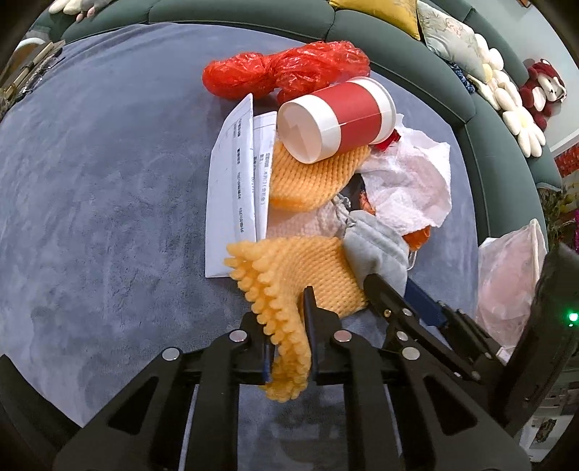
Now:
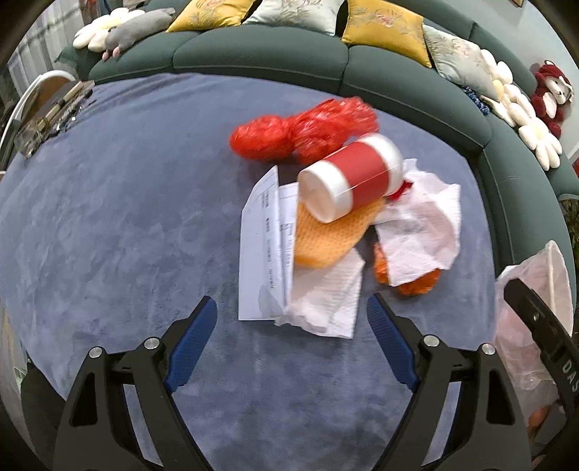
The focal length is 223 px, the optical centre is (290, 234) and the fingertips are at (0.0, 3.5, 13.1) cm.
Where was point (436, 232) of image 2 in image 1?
[425, 188]
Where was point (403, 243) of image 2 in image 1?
[391, 194]
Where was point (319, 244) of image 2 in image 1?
[300, 185]
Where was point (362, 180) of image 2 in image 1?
[352, 118]
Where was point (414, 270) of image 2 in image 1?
[404, 223]
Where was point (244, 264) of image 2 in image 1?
[211, 211]
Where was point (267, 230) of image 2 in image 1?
[238, 162]
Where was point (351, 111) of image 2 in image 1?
[341, 51]
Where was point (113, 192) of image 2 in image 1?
[71, 145]
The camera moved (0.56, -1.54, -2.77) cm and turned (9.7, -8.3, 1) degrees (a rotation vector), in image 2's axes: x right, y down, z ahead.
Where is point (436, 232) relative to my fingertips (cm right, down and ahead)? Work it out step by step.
In image 1: (425, 188)
Lens distortion: too large to triangulate
Estimated depth ≈ 19.7 cm
Right of the camera ≈ 15.3 cm
Down from the camera ≈ -0.2 cm
Offset = (right, down, depth) - fingertips = (15.3, -0.2, 19.7) - (0.0, 3.5, 13.1) = (15.3, -3.7, 6.6) cm
Between the fingers? no
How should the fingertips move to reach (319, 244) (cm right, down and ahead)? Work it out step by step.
In image 1: (300, 185)
Lens distortion: small
Corrected for the turn = (300, 185) rotated by (-9.7, 8.3, -1) degrees = (332, 223)
Parallax in y = 223 - 244 = -21 px
Pixels from centre = 223 - 234 = -11 px
Depth = (focal length · move down - pixels from centre · move ahead) / parallax = (223 · (-1.54) - (-11) · (-2.77)) / (-21) = (-343.42 - 30.47) / (-21) = -373.89 / (-21) = 17.8 cm
Right of the camera = (x - centre x) · depth / focal length = (319 - 290) · 17.8 / 223 = 2.3 cm
Down from the camera = (y - centre y) · depth / focal length = (244 - 234) · 17.8 / 223 = 0.8 cm
Offset = (right, down, depth) - fingertips = (2.3, 0.8, 17.8) - (0.0, 3.5, 13.1) = (2.3, -2.7, 4.7) cm
Between the fingers? no
